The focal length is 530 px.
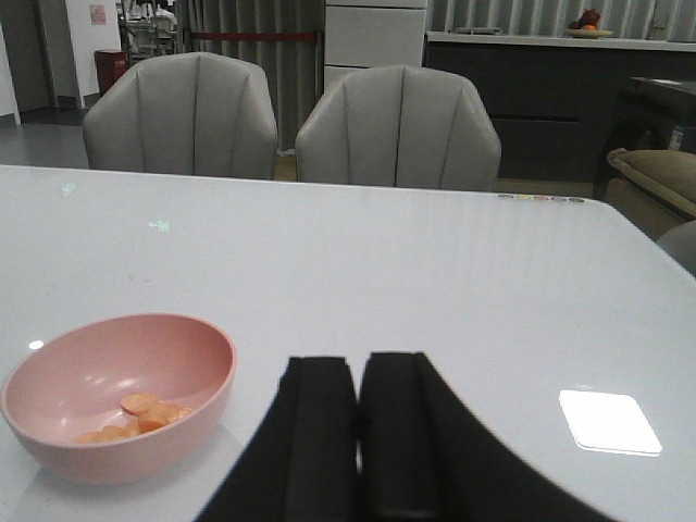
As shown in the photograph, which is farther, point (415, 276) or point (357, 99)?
point (357, 99)

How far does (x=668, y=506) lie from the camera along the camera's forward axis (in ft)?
1.058

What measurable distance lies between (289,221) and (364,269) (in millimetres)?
178

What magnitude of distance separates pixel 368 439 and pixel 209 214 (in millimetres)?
707

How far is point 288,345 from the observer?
0.465m

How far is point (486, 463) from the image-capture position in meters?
0.074

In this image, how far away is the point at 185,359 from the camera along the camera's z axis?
1.304 feet

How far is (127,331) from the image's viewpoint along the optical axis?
15.65 inches

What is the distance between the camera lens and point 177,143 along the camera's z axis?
4.275 feet

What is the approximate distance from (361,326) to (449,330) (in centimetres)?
8.2

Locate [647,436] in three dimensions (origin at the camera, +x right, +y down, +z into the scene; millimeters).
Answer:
(207, 131, 377)

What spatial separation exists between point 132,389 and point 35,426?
6.7cm

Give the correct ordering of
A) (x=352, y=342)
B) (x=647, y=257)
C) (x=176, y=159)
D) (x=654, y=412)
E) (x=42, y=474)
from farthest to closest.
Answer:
1. (x=176, y=159)
2. (x=647, y=257)
3. (x=352, y=342)
4. (x=654, y=412)
5. (x=42, y=474)

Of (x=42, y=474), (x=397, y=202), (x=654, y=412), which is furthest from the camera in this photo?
(x=397, y=202)

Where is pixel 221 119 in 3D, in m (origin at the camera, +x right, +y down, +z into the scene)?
(-0.313, -0.313, 1.278)

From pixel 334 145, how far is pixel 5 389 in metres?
0.963

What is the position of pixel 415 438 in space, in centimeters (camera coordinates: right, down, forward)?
(1.1, 3.1, 8.9)

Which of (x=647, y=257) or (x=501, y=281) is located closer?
(x=501, y=281)

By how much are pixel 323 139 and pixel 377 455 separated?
3.756 feet

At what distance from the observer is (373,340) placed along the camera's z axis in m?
0.475

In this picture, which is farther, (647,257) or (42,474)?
(647,257)

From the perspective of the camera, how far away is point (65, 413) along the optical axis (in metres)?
0.357

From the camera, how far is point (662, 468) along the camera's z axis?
351 millimetres
